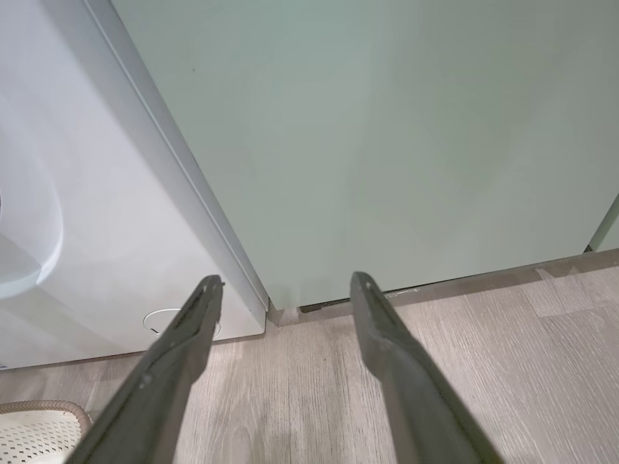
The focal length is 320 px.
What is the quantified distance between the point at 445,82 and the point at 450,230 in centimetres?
17.7

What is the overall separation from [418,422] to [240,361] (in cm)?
50.0

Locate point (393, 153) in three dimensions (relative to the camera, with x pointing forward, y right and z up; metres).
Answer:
(0.289, 0.076, 0.070)

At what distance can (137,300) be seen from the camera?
0.410 metres

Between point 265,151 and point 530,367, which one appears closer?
point 265,151

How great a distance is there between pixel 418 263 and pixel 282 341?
0.255 metres

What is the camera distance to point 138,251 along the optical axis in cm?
33.9

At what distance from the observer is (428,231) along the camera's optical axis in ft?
1.213

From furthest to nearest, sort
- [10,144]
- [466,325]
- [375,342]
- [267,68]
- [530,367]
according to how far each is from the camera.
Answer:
1. [466,325]
2. [530,367]
3. [10,144]
4. [267,68]
5. [375,342]

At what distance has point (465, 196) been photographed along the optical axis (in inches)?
13.27

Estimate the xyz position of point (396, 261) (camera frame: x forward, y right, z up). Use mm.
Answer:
(405, 110, -39)

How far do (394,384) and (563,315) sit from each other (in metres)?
0.535

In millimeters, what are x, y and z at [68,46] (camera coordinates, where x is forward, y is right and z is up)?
(192, -161, 125)

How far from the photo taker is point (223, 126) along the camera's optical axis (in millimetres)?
251

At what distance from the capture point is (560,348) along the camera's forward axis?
0.439 m

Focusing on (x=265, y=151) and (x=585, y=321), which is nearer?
(x=265, y=151)

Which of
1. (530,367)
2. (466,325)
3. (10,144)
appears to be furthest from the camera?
(466,325)

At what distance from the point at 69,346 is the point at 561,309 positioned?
30.89 inches

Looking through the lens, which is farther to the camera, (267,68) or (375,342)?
(267,68)

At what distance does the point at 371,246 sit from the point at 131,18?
1.010ft

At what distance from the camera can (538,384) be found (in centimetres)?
41.4

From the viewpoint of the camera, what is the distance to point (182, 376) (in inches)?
2.78

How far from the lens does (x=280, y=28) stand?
8.18 inches
